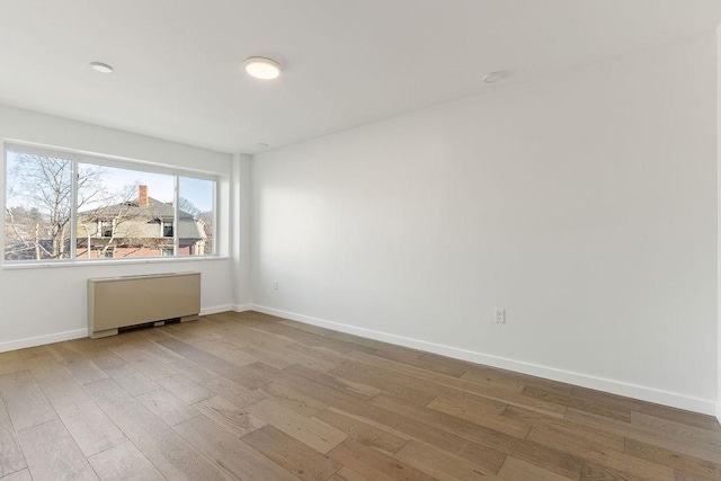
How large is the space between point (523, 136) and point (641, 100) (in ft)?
2.51

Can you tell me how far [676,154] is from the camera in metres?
2.21

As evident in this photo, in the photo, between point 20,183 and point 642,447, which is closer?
point 642,447

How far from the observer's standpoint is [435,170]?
10.7 feet

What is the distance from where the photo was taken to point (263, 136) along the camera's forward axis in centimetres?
425

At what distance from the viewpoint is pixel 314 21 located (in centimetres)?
200

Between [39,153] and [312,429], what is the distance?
13.7 feet

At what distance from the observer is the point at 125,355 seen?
318 centimetres

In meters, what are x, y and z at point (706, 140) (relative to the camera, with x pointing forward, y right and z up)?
(2.13, 2.24, 0.65)

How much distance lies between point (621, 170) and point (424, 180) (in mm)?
1565

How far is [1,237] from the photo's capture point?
331 centimetres

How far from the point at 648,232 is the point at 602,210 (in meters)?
0.31

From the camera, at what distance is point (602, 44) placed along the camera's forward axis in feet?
7.31

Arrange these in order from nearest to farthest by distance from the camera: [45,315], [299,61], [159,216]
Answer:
[299,61]
[45,315]
[159,216]

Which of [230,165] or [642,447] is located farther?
[230,165]

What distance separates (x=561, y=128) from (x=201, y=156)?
14.8 ft

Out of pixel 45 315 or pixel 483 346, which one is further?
pixel 45 315

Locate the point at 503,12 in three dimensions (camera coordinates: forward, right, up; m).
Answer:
(1.92, 0.83, 1.33)

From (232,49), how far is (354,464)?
2.66 meters

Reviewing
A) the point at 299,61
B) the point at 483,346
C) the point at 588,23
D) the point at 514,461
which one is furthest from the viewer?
the point at 483,346

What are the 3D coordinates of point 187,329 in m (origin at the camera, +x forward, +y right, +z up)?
(4.11, -2.15, -1.11)

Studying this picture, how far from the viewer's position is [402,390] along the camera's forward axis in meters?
2.48

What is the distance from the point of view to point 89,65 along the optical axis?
2.49 metres
